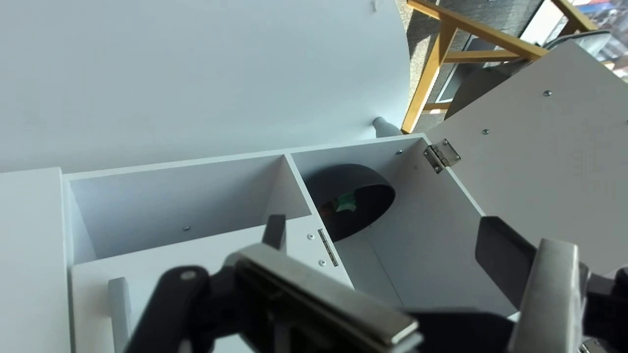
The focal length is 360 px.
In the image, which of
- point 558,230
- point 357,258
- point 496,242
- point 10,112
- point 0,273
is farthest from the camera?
point 357,258

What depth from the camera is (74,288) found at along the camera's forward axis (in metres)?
0.302

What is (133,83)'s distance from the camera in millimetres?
376

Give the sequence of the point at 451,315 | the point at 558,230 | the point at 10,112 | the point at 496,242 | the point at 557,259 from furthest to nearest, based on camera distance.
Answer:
1. the point at 558,230
2. the point at 10,112
3. the point at 496,242
4. the point at 557,259
5. the point at 451,315

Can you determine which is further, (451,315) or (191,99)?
(191,99)

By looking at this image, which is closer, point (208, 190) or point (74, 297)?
point (74, 297)

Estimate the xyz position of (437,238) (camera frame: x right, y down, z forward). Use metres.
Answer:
(0.198, 0.096, 0.583)

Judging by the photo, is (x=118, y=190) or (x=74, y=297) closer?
(x=74, y=297)

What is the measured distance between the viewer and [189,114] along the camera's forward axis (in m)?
0.435

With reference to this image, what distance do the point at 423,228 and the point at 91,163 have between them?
49.3 centimetres

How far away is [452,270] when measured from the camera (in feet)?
1.855

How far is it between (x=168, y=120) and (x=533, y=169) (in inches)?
18.47

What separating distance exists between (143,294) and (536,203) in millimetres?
471

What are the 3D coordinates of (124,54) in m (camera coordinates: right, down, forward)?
(-0.185, -0.121, 0.348)

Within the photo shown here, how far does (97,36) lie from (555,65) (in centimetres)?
52.4

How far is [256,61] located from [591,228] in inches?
17.31

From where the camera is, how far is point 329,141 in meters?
0.590

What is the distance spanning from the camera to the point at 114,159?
1.448ft

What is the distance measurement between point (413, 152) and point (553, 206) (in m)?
0.212

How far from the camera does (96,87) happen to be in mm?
363

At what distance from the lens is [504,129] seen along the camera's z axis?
50.4 cm

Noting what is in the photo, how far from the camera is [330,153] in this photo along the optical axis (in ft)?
1.688

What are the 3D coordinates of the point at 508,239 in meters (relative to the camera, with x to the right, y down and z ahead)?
(0.075, 0.024, 0.141)
